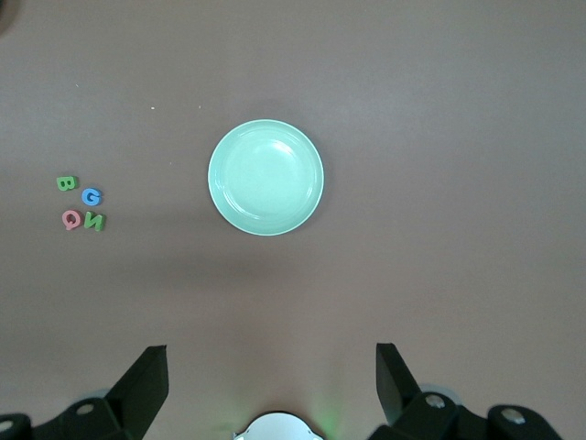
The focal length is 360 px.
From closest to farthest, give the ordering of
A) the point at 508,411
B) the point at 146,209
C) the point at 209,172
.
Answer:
the point at 508,411 → the point at 209,172 → the point at 146,209

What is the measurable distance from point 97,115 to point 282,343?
53.5 centimetres

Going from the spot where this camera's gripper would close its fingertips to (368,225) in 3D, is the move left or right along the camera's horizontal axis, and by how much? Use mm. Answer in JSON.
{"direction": "right", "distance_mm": 144}

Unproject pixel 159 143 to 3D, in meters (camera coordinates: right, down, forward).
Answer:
(-0.238, -0.137, 0.622)

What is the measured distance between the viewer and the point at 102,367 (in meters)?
0.70

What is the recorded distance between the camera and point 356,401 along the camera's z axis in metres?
0.71

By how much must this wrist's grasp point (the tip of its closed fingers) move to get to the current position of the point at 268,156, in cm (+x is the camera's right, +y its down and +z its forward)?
(-3.5, -17.3, 45.5)

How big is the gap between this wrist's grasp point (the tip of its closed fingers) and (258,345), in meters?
0.56

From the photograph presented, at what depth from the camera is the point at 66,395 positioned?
2.353 ft

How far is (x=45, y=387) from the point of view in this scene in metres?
0.71

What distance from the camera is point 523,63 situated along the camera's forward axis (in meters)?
0.59

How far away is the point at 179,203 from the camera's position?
2.102 ft

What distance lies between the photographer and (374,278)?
662 millimetres

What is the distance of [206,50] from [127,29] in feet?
0.45

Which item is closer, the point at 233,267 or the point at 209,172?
the point at 209,172

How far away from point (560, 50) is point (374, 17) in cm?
31.5

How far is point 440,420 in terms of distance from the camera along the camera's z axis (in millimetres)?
95

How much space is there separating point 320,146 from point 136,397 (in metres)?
0.54

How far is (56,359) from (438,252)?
2.544 feet

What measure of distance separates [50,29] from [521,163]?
83.9 centimetres

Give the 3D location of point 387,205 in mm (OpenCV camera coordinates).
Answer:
(166, -28, 637)

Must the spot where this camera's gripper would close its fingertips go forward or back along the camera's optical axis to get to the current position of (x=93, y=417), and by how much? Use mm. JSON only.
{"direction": "back", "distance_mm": 65}

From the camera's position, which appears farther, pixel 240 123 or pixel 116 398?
pixel 240 123

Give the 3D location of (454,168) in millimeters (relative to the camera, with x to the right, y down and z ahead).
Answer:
(282, -94, 623)

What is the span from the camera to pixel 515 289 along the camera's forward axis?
66.3 cm

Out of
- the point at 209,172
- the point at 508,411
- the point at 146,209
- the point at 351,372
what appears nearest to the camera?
the point at 508,411

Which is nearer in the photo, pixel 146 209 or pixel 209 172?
pixel 209 172
